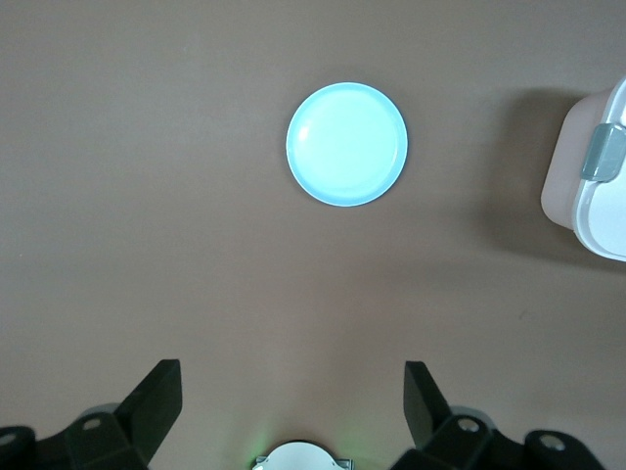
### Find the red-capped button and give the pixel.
red-capped button not visible

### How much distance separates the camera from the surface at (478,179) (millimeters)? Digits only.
601

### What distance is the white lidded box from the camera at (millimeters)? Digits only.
438

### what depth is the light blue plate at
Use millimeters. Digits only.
593

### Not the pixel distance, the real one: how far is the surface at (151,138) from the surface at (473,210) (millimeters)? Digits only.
536

